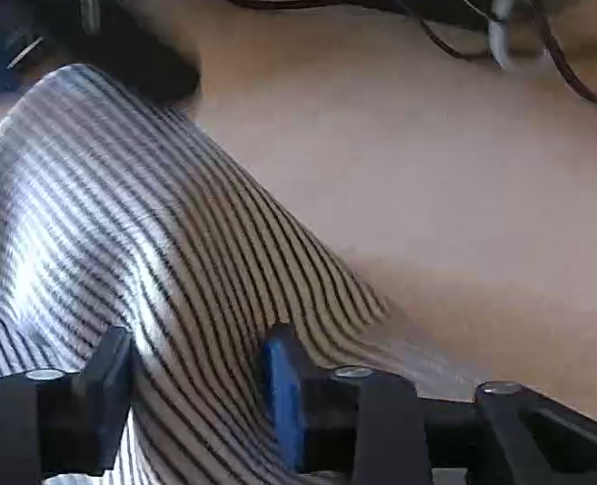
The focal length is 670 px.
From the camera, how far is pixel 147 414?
0.122m

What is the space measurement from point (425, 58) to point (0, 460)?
36.6cm

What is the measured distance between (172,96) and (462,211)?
0.599ft

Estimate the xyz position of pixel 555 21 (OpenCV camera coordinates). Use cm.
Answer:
(17.6, -14.3, 42.0)

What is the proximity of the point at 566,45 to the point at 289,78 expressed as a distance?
19.9 centimetres

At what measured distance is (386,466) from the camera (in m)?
0.076

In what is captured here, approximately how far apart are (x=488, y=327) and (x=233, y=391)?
15.3 cm

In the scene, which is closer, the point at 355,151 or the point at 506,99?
the point at 355,151

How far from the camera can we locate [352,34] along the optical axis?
40.6 centimetres

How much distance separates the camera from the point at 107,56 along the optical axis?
13.4 cm

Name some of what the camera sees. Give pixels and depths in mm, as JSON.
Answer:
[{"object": "light wooden desk", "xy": [552, 224], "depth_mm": 299}]

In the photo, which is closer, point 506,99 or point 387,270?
point 387,270

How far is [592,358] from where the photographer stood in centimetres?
24.8

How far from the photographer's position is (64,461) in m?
0.092

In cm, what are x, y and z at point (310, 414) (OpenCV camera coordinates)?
(0.2, 2.5, 9.9)

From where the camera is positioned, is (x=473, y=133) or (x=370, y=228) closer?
(x=370, y=228)

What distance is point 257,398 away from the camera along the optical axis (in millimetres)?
129

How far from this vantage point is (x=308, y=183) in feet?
0.995
